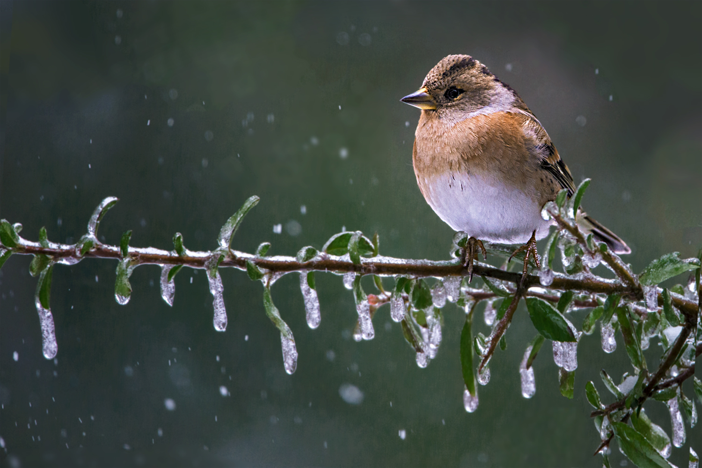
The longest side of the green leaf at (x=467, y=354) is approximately 37 millimeters.
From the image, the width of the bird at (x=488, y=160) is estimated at 75 millimeters.
